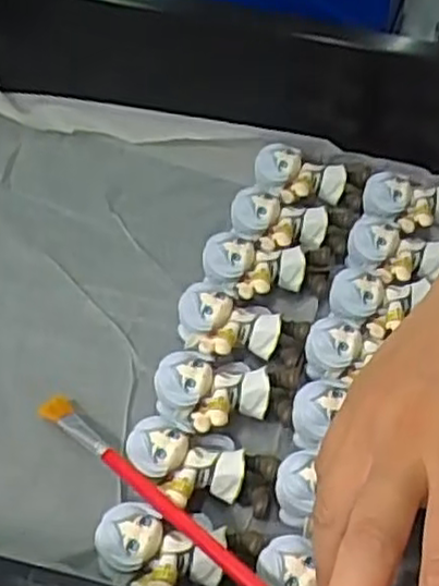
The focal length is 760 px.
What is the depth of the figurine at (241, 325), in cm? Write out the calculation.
Opposite edges: (180, 296), (304, 346)
Real span ≈ 6.3 cm
Span in pixels = sqrt((304 - 180)^2 + (346 - 296)^2) = 134 px
Depth = focal length * real span / span in pixels = 760 * 6.3 / 134 = 35.7 cm
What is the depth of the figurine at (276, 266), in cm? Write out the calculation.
Opposite edges: (201, 261), (327, 279)
Real span ≈ 6.4 cm
Span in pixels = sqrt((327 - 201)^2 + (279 - 261)^2) = 127 px
Depth = focal length * real span / span in pixels = 760 * 6.4 / 127 = 38.3 cm
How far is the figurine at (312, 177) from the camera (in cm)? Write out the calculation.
Opposite edges: (254, 163), (361, 193)
Real span ≈ 6.2 cm
Span in pixels = sqrt((361 - 254)^2 + (193 - 163)^2) = 111 px
Depth = focal length * real span / span in pixels = 760 * 6.2 / 111 = 42.5 cm
